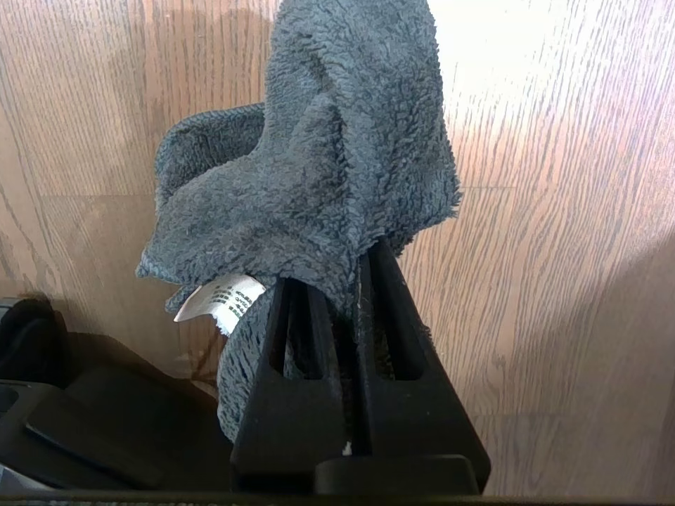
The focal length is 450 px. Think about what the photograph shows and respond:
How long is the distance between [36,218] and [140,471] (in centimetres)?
29.6

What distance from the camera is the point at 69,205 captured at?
1.512 ft

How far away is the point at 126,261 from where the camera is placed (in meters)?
0.49

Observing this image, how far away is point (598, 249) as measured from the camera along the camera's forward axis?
53.5cm

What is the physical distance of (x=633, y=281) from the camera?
21.85 inches

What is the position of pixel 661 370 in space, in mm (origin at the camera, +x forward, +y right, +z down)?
(614, 412, 150)

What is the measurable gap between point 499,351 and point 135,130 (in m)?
0.49

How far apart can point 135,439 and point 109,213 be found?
0.773ft

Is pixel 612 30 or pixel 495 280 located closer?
pixel 612 30

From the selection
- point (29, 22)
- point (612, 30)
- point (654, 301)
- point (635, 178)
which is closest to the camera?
point (29, 22)

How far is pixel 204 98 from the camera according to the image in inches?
16.86

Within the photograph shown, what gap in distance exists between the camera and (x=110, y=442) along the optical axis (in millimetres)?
354

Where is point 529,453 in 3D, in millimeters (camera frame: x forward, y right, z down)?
(664, 269, 284)

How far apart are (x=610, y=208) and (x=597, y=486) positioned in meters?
0.45

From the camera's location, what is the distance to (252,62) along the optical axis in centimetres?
41.9

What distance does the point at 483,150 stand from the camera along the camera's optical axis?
1.548ft

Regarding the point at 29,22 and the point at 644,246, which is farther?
the point at 644,246

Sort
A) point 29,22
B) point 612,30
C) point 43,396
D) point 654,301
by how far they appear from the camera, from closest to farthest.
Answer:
point 43,396, point 29,22, point 612,30, point 654,301

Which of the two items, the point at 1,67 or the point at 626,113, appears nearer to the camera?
the point at 1,67

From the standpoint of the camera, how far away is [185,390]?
566 millimetres

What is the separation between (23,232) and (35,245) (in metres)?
0.02

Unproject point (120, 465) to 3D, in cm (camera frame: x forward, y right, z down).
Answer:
(34.5, -17.5, 17.1)

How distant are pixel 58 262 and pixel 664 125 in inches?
26.02
